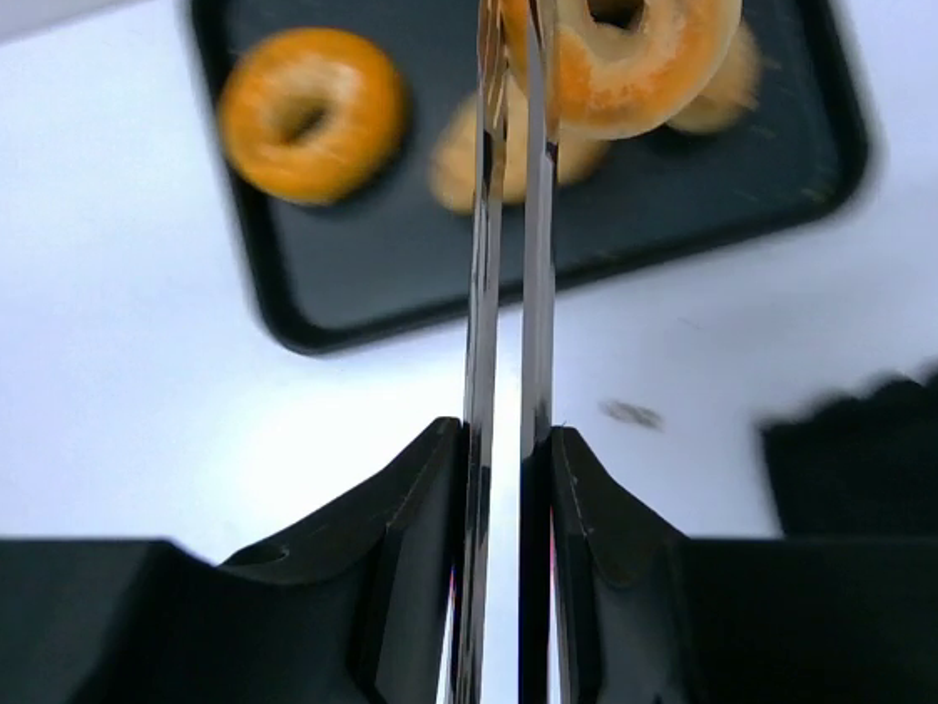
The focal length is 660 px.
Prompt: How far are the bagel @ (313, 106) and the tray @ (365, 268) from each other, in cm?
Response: 8.8 cm

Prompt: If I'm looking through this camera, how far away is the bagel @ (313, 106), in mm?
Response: 341 mm

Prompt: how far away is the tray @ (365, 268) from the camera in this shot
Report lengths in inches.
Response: 14.6 in

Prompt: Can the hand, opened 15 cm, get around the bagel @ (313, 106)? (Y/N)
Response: Y

